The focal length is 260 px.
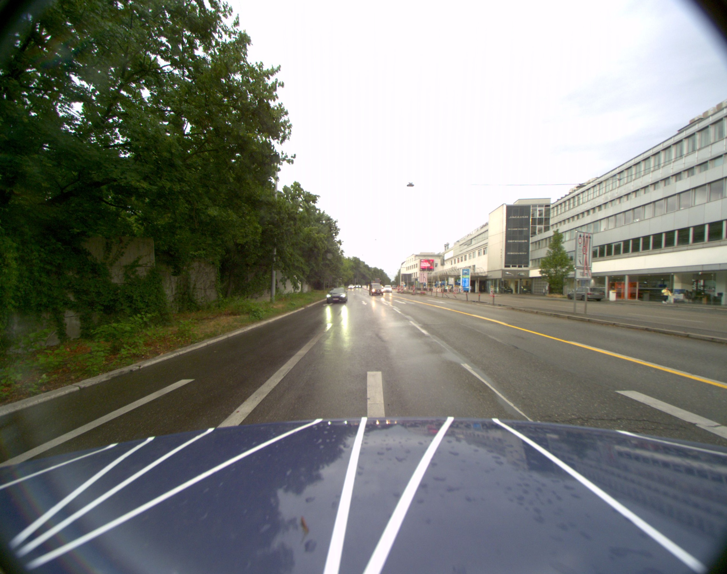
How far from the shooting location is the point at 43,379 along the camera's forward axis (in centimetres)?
465

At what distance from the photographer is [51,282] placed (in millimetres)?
6865

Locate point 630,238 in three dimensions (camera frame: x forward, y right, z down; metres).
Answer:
(29.67, 30.88, -5.94)

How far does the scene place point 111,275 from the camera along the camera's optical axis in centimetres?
812

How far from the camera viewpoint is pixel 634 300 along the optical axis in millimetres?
29658

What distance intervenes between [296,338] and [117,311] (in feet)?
17.8

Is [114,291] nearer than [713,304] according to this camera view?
Yes

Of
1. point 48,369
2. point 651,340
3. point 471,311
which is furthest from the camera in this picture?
point 471,311

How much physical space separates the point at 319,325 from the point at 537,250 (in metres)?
54.6

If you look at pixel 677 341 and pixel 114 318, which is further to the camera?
pixel 114 318

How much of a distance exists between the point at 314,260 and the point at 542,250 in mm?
43270

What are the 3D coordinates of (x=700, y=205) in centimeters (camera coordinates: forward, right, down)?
(2266, 2978, -752)

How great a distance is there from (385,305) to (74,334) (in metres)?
16.1

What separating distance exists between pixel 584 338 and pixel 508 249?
53.0m

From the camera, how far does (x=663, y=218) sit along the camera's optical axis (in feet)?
84.5

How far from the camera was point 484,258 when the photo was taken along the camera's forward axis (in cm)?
6541

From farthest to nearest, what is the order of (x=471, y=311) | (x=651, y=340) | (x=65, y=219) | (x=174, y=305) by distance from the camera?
(x=471, y=311), (x=174, y=305), (x=651, y=340), (x=65, y=219)

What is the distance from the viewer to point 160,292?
29.8 ft

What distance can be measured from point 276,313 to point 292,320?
1436 mm

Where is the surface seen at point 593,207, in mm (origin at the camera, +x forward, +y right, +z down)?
(40752, 36554, -13181)

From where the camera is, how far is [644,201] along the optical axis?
2795cm

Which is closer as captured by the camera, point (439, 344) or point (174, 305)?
point (439, 344)

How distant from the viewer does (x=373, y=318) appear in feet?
41.3
